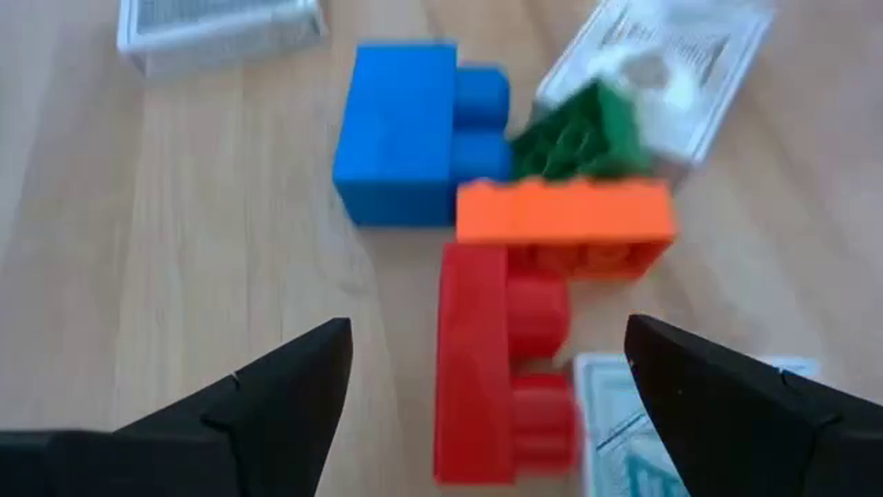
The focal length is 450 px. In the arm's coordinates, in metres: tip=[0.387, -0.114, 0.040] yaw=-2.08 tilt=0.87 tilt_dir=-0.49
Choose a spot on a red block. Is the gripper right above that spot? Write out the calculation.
Red block: pixel (486, 362)
Where the gripper would land: (484, 340)
Offset right in the picture ≈ 0.001 m
Offset up in the picture ≈ -0.005 m
Picture right, in the arm's axes = (cos(yaw), sin(yaw)) = (cos(-2.08), sin(-2.08)) = (-0.487, -0.873)
Picture up, in the arm's axes = (-sin(yaw), cos(yaw)) = (0.873, -0.487)
Move = offset right * picture right + offset up * picture up = 0.001 * (-0.487, -0.873) + (-0.005) * (0.873, -0.487) = (-0.005, 0.002) m
Target = tip + move = (0.387, -0.114) + (-0.005, 0.002) = (0.382, -0.112) m
Distance to move = sqrt((-0.005)^2 + 0.002^2) = 0.005 m
Lined up (within 0.02 m)? 0.005 < 0.02, so yes
